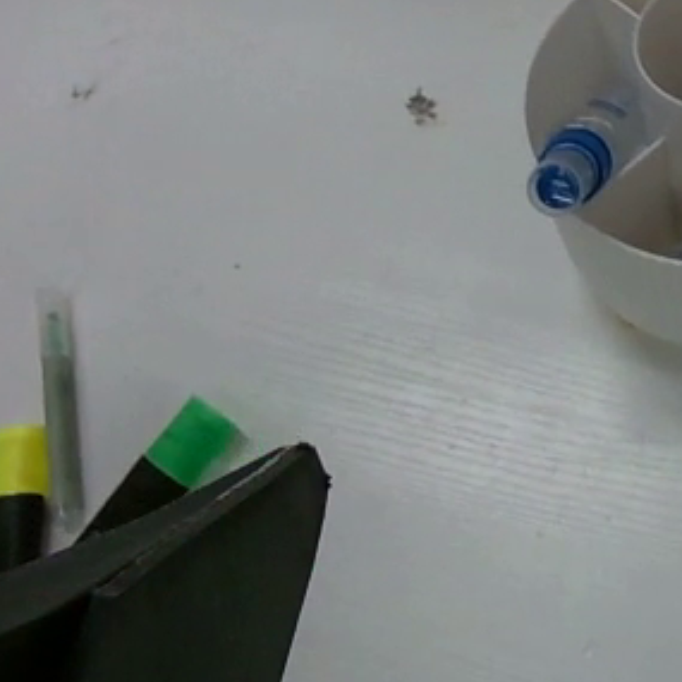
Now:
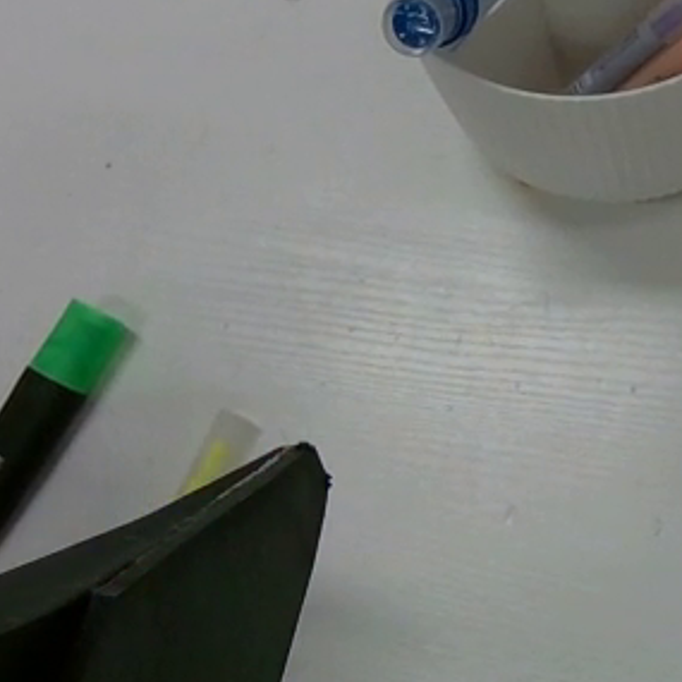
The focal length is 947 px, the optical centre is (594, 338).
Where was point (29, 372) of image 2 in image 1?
[143, 461]
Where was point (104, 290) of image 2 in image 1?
[220, 387]
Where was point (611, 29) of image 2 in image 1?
out of view
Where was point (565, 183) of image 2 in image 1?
[672, 331]
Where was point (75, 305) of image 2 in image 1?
[193, 401]
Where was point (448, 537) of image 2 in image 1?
[527, 663]
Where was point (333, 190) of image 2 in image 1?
[445, 310]
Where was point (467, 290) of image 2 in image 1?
[565, 421]
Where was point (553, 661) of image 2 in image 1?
out of view
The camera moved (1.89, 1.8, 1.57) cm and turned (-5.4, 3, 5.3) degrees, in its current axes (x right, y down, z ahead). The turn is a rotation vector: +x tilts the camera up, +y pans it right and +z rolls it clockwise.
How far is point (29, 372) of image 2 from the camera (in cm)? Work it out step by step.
Same point in image 1: (143, 461)
Lens distortion: too large to triangulate
Depth ≈ 37.0 cm
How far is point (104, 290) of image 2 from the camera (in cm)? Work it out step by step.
Same point in image 1: (220, 387)
Lens distortion: small
Corrected for the turn = (220, 387) rotated by (5.4, -3, -5.3) degrees = (165, 335)
Disparity in x = 165 - 104 = 61 px
Pixels from centre = 165 - 594 = -429 px
Depth = (focal length * move right - pixels from centre * move ahead) / disparity = (947 * 1.89 - (-429) * 1.57) / 61 = (1789.83 - (-673.53)) / 61 = 2463.36 / 61 = 40.4 cm
